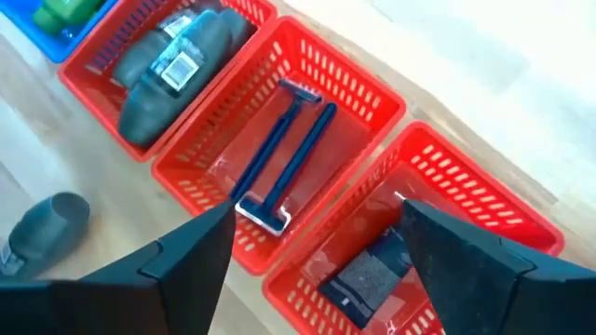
### Of point [78, 256] and point [504, 146], which one is farther from the camera? Answer in a sentence.
Between point [504, 146] and point [78, 256], the greater distance from the camera belongs to point [78, 256].

### Give the depth of the red baskets near [372, 103] relative to the camera. [millimetres] Answer in a sentence.
Along the camera's viewing axis, the red baskets near [372, 103] are 222 mm out.

### Point [260, 149] is it farther from camera than point [190, 132]?
Yes.

### Compute the depth difference, point [218, 104] minus point [491, 310]. [millimetres] Answer in a sentence.
The distance from the camera to point [218, 104] minus the distance to point [491, 310] comes out to 161 mm.

### How far from the camera would you say point [298, 283] is in millimetres? Answer in a sentence.
Point [298, 283] sits 229 mm from the camera.

